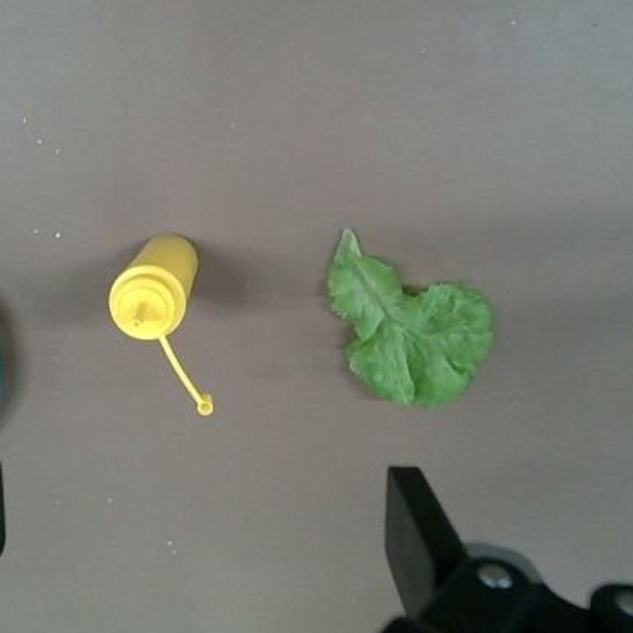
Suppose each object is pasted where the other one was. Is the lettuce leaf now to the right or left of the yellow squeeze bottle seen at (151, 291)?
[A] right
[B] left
[B] left
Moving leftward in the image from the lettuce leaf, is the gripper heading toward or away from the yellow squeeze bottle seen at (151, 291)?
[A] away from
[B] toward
[B] toward
